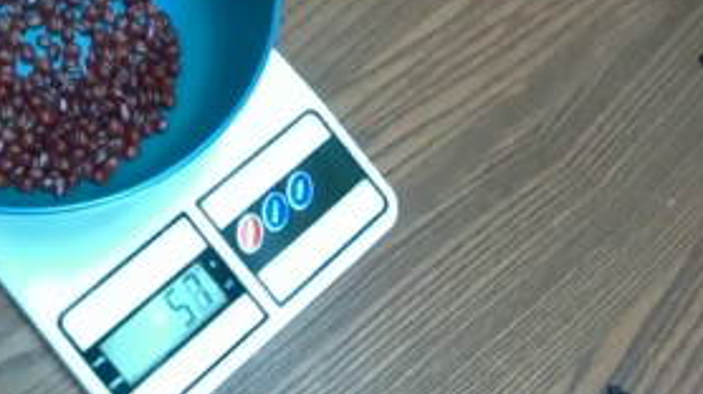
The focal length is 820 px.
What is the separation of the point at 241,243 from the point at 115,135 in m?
0.07

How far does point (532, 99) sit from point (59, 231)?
0.772 feet

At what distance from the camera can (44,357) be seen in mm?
318

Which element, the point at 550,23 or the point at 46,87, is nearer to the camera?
the point at 46,87

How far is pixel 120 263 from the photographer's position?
1.035ft

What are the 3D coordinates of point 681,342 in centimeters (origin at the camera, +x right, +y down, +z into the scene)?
(14.7, 6.5, 41.2)

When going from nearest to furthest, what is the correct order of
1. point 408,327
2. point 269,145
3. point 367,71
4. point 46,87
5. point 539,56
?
point 46,87 < point 269,145 < point 408,327 < point 367,71 < point 539,56

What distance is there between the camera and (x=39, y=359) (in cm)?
31.7

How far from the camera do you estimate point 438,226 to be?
38.7 cm

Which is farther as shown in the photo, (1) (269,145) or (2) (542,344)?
(2) (542,344)

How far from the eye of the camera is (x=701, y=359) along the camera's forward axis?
0.41m

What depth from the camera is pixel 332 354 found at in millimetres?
357

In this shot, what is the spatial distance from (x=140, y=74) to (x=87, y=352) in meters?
0.11

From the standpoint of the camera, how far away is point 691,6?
0.46m

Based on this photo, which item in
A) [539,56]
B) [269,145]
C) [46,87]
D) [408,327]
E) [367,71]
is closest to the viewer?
[46,87]

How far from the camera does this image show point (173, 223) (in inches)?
12.85

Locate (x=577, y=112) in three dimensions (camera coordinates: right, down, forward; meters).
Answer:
(0.107, -0.042, 0.425)

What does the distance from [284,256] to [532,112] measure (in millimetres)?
150

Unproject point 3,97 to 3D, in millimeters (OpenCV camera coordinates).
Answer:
(-131, -38, 292)

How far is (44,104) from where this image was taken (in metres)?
0.30

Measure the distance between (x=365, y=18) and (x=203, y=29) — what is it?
0.350 ft

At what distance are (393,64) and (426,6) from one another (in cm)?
3.7
